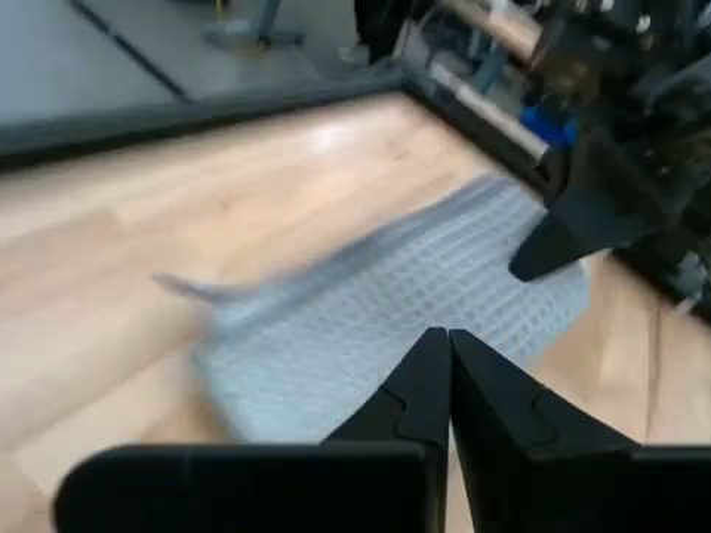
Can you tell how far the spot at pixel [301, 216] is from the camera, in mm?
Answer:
around 337 millimetres
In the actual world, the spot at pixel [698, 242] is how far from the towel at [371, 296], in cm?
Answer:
around 44 centimetres
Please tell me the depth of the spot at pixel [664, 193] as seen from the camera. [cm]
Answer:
around 21 centimetres
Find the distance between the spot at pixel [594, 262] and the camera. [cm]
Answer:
around 48 centimetres
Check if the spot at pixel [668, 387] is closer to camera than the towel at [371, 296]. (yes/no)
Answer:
no
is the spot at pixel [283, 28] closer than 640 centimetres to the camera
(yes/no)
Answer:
yes
